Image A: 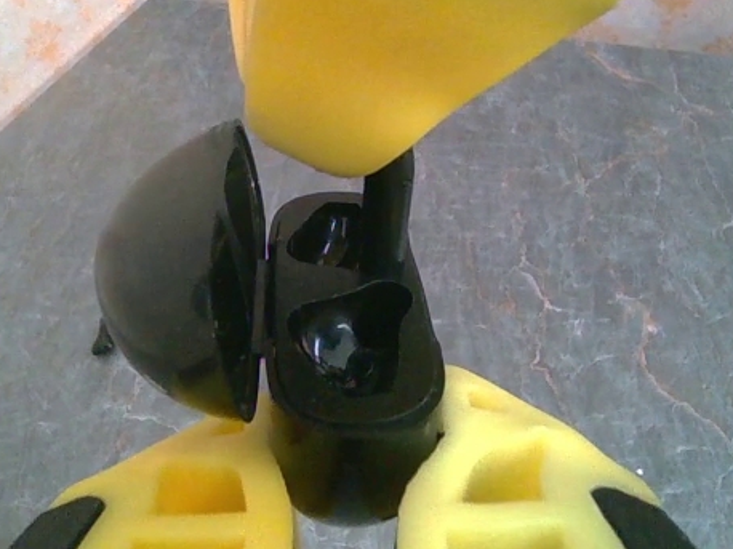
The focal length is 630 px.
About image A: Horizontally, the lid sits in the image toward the left.
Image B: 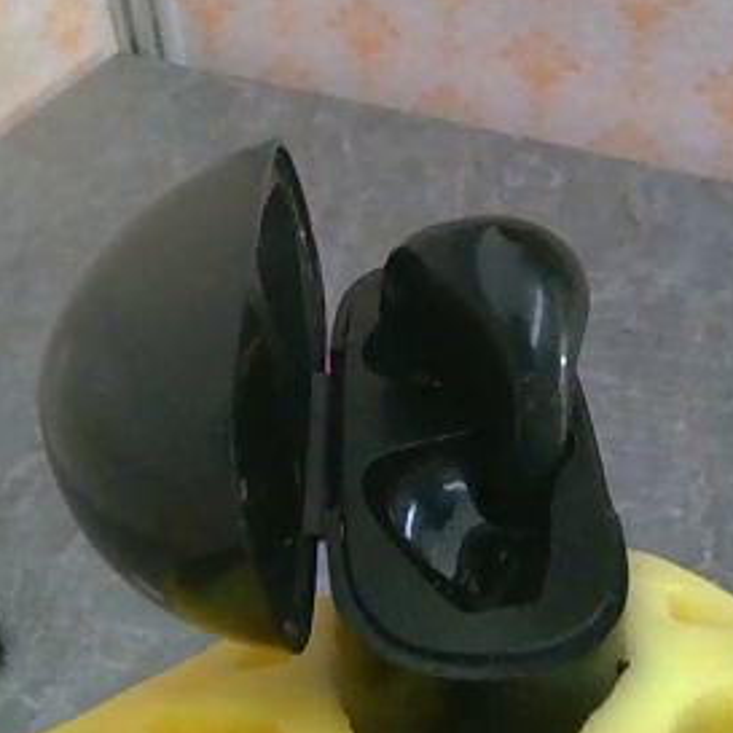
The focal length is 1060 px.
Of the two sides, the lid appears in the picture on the left.
